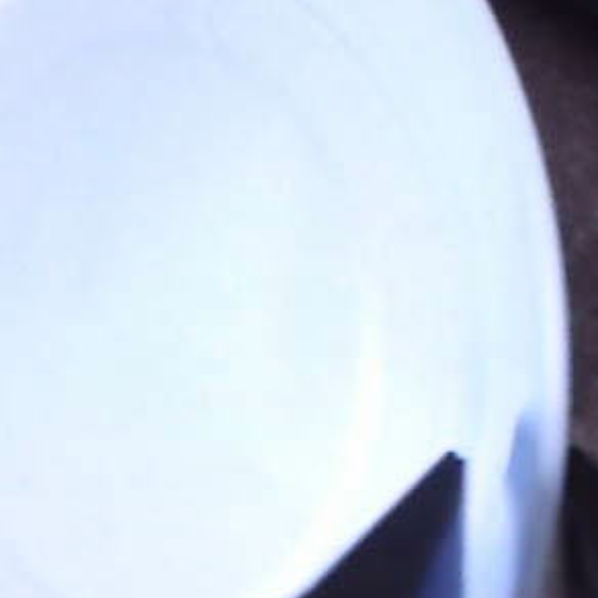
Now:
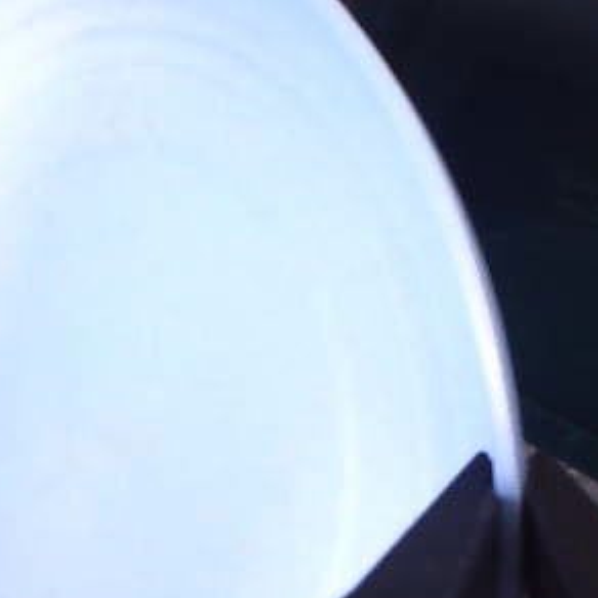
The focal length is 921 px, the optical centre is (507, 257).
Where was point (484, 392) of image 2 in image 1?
moved
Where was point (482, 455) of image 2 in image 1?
on the gripper
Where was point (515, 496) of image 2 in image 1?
on the gripper
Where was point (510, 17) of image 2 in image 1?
out of view
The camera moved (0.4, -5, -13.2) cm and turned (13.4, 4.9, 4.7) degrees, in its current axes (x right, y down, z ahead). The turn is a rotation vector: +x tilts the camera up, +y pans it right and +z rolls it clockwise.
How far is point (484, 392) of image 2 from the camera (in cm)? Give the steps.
Match in image 1: it moved, so can't triangulate
Depth ≈ 10.5 cm
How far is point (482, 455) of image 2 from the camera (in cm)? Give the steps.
Match in image 1: it moves with the camera, so can't triangulate
Depth ≈ 11.6 cm
